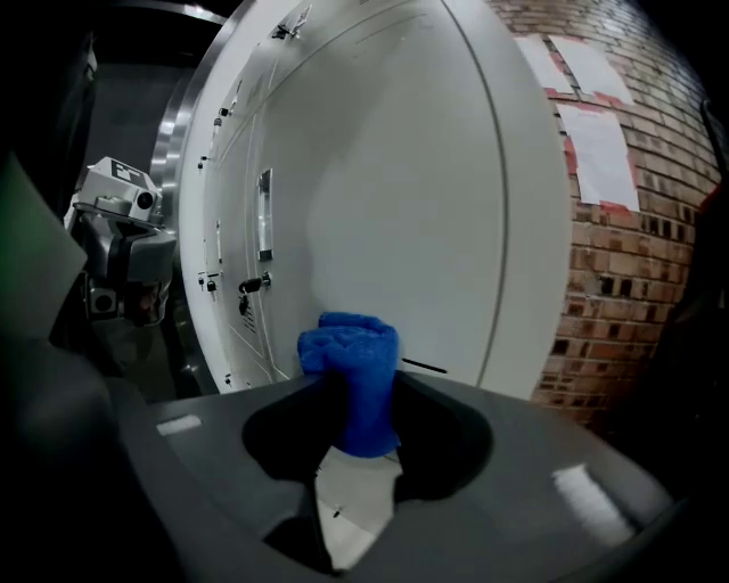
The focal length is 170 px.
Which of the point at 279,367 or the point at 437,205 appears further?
the point at 279,367

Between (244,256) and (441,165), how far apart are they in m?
0.28

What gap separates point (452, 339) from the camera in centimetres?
8.2

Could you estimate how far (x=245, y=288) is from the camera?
0.555 ft

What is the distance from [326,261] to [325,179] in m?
0.06

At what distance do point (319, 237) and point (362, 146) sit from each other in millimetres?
70

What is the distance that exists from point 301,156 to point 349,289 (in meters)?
0.13

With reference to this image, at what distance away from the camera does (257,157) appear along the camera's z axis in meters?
0.17

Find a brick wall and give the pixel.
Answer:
[638,285]

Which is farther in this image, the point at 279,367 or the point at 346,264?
the point at 279,367

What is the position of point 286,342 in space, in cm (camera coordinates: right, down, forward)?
(-9.8, 6.7, 19.2)

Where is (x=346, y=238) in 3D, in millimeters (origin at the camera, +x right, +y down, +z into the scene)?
(-13, -32, 111)

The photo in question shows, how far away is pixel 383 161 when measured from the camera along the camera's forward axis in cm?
8.6

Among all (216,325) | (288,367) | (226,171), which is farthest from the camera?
(216,325)

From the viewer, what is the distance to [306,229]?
0.438ft

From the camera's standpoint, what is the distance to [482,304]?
71 mm

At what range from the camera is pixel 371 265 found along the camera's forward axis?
10.3cm

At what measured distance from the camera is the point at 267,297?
0.20 meters
